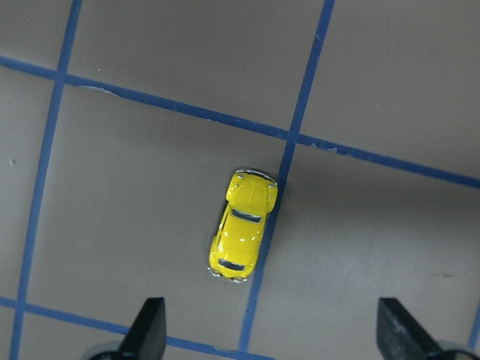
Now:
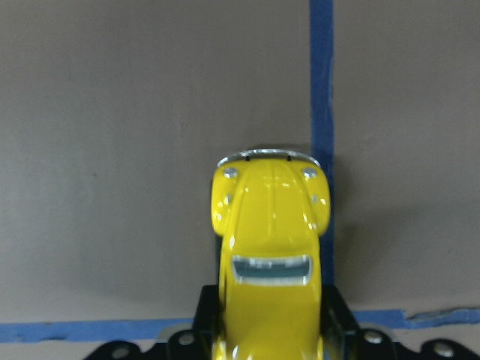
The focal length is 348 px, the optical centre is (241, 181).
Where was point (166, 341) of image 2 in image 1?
on the gripper
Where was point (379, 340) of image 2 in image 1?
on the gripper
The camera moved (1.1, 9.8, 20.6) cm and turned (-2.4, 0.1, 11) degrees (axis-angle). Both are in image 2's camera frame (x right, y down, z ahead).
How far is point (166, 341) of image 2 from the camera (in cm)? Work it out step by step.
In image 1: it moves with the camera, so can't triangulate
Depth: about 10.8 cm
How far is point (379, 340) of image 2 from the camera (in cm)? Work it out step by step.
In image 1: it moves with the camera, so can't triangulate
Depth: about 10.6 cm
